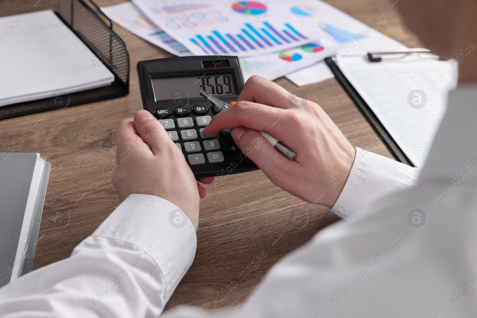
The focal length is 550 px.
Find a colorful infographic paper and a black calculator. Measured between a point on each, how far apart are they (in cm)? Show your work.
Colorful infographic paper: pixel (288, 60), depth ≈ 80.9 cm
Black calculator: pixel (194, 108), depth ≈ 62.2 cm
Offset in the image plane ≈ 15.2 cm
Depth offset = 80.9 - 62.2 = 18.7 cm
Total distance = sqrt(offset in the image plane^2 + depth offset^2) = sqrt(15.2^2 + 18.7^2) = 24.1 cm
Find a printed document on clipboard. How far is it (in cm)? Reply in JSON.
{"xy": [400, 98], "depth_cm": 76.8}
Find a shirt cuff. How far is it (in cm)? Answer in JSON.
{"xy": [154, 234], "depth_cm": 49.1}
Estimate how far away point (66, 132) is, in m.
0.650
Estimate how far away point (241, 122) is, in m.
0.571
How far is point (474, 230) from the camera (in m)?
0.392
